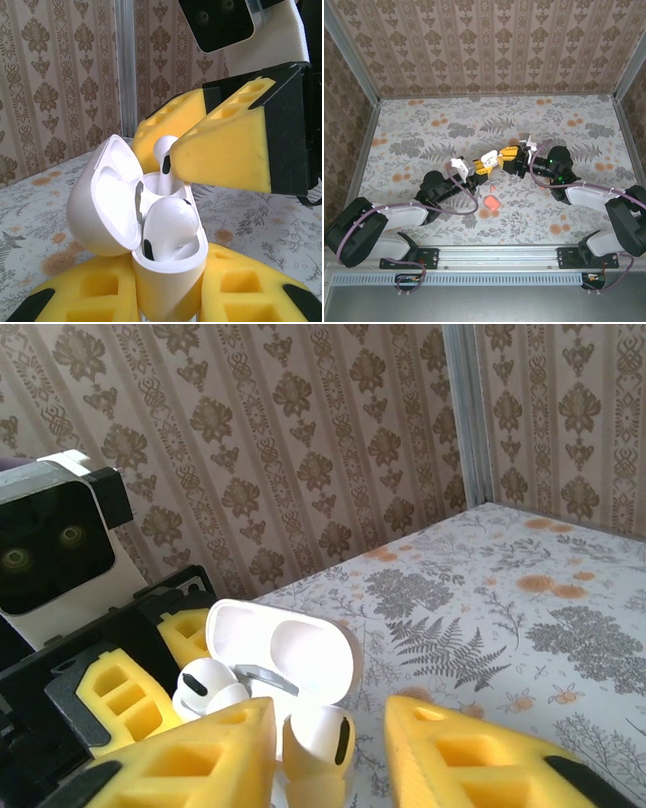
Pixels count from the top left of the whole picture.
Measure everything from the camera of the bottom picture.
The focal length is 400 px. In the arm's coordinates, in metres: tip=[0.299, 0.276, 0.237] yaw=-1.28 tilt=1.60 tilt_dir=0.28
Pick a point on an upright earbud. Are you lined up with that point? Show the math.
Upright earbud: at (315, 742)
Where the gripper would land if lowered vertically: (330, 715)
Error right in the picture ≈ -0.004 m
Error up in the picture ≈ -0.006 m
Picture right, in the arm's axes = (cos(yaw), sin(yaw)) = (cos(-1.28), sin(-1.28)) = (0.287, -0.958)
Picture up, in the arm's axes = (-sin(yaw), cos(yaw)) = (0.958, 0.287)
Move = error right × picture right + error up × picture up = -0.004 × (0.287, -0.958) + (-0.006) × (0.958, 0.287) = (-0.007, 0.002) m
Target = tip + move = (0.299, 0.276) + (-0.007, 0.002) = (0.292, 0.278) m
Distance to move = √((-0.007)² + 0.002²) = 0.007 m
Lined up (within 0.02 m)? 0.007 < 0.02, so yes
